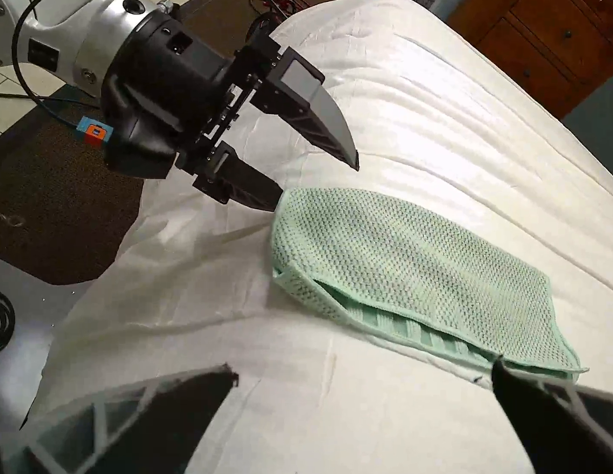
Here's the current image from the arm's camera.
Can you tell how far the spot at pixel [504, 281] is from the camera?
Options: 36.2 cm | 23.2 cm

36.2 cm

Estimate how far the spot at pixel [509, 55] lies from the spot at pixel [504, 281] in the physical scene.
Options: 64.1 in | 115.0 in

64.1 in

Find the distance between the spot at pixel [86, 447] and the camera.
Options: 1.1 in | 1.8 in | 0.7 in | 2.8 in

2.8 in

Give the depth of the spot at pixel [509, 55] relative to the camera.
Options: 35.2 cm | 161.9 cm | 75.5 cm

161.9 cm

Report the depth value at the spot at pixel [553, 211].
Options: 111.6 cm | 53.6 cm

53.6 cm

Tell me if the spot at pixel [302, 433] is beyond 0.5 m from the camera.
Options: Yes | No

No

